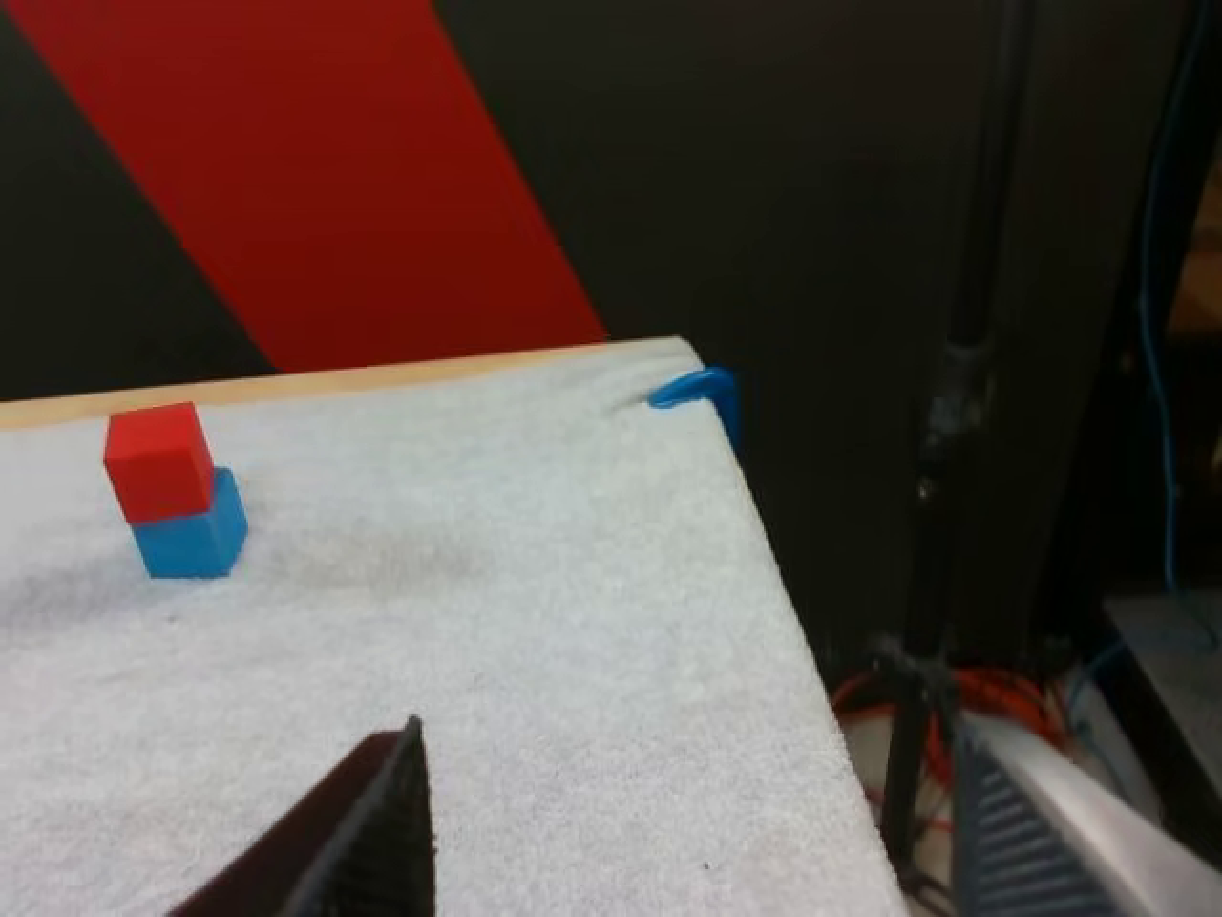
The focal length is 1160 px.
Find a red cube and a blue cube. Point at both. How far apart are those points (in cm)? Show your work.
Red cube: pixel (159, 463), depth ~ 55.1 cm
Blue cube: pixel (197, 545), depth ~ 57.9 cm
Offset in the image plane ~ 4.1 cm
Depth offset = 57.9 - 55.1 = 2.8 cm
Straight-line distance = sqrt(offset in the image plane**2 + depth offset**2) = sqrt(4.1**2 + 2.8**2) = 5.0 cm
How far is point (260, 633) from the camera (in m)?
0.562
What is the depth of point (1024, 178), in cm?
105.9
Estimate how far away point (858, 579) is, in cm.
134.3
